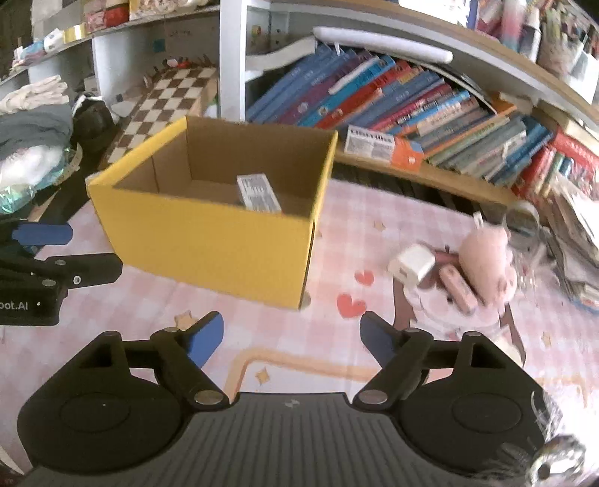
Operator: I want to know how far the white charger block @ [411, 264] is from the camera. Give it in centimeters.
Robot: approximately 31.9 centimeters
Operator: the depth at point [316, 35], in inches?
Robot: approximately 12.8 inches
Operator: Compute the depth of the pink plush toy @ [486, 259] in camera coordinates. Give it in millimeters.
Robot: approximately 297 millimeters
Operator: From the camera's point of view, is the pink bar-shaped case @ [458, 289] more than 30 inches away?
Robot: no
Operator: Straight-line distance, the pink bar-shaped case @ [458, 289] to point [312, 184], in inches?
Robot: approximately 10.2 inches
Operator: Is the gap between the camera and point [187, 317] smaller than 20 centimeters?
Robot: no
